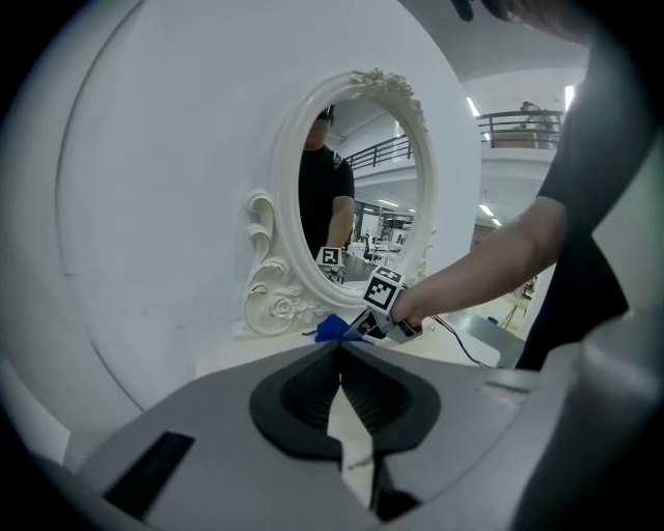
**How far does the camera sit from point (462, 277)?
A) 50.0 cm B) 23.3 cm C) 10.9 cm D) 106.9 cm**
B

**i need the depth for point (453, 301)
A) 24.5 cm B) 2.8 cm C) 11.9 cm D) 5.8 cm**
A

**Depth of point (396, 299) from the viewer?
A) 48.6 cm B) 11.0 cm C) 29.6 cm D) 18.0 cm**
C

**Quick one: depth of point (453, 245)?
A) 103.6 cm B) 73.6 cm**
B

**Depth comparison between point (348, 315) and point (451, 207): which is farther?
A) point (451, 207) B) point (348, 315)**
A

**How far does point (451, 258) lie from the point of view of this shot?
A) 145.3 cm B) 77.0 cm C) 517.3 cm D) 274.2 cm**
B

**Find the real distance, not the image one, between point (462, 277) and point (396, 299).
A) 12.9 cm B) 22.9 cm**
A

